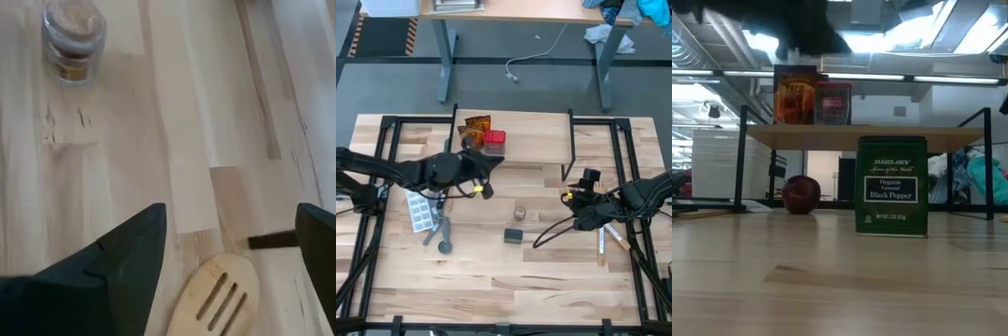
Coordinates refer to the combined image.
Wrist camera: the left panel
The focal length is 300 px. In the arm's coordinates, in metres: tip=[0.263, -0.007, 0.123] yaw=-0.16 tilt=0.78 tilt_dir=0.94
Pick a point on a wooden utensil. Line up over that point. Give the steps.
Wooden utensil: at (211, 299)
Going straight down, the gripper lands at: (143, 244)
Offset right in the picture ≈ 0.054 m
Offset up in the picture ≈ -0.040 m
Picture right, in the arm's axes = (cos(yaw), sin(yaw)) = (cos(-0.16), sin(-0.16)) = (0.987, -0.159)
Picture up, in the arm's axes = (-sin(yaw), cos(yaw)) = (0.159, 0.987)
Move = offset right · picture right + offset up · picture up = 0.054 · (0.987, -0.159) + (-0.040) · (0.159, 0.987) = (0.047, -0.048) m
Goal = tip + move = (0.263, -0.007) + (0.047, -0.048) = (0.310, -0.055) m
Distance to move = √(0.047² + (-0.048)²) = 0.067 m
Lined up already (within 0.02 m)? 0.067 ≥ 0.02, so no
